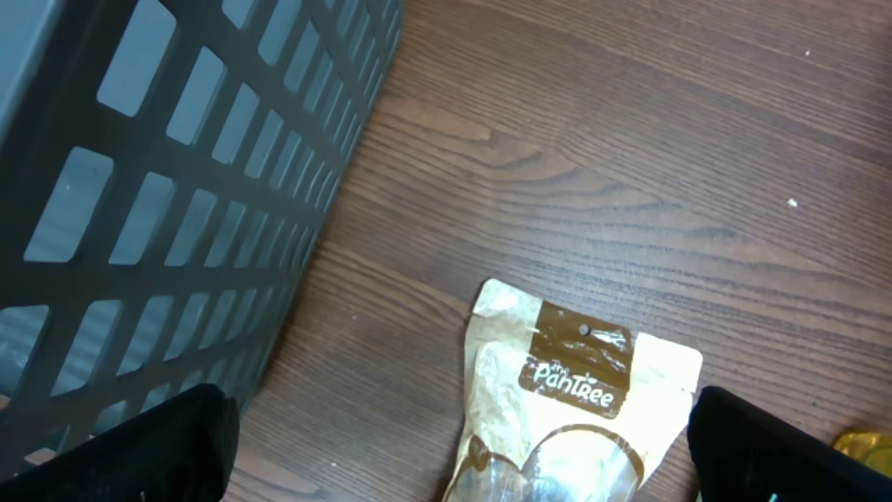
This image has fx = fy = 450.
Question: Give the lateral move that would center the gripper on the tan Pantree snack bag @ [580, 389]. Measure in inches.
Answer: Centering the tool tip on the tan Pantree snack bag @ [580, 389] calls for a sideways translation of 3.5 inches to the right.

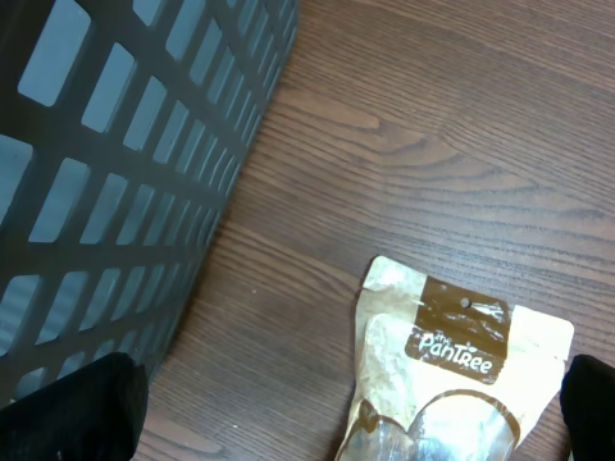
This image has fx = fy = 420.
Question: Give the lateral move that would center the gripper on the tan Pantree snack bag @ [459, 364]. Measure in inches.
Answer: Centering the tool tip on the tan Pantree snack bag @ [459, 364] calls for a sideways translation of 3.4 inches to the right.

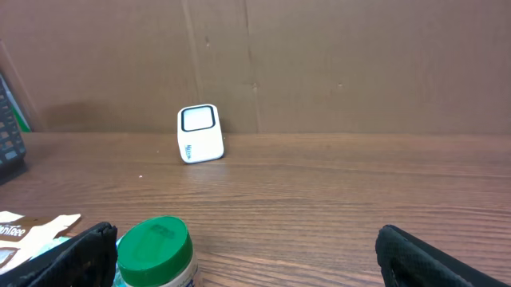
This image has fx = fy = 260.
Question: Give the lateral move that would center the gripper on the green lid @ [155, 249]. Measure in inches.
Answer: Centering the tool tip on the green lid @ [155, 249] calls for a sideways translation of 3.5 inches to the left.

